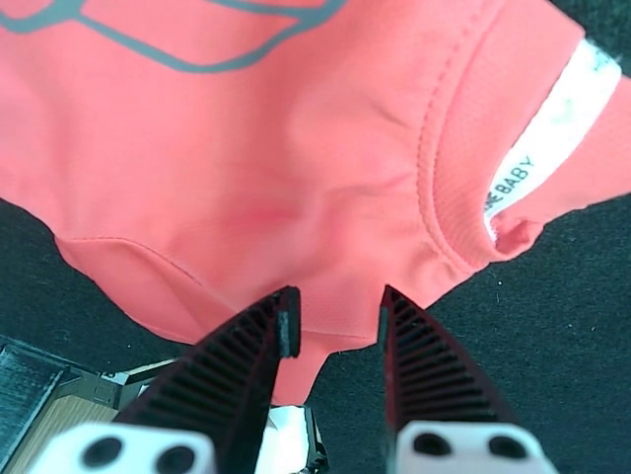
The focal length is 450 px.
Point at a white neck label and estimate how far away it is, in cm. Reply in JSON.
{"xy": [561, 119], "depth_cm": 10.3}
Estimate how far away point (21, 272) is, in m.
0.220
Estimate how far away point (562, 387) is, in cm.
22.2
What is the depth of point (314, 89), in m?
0.116
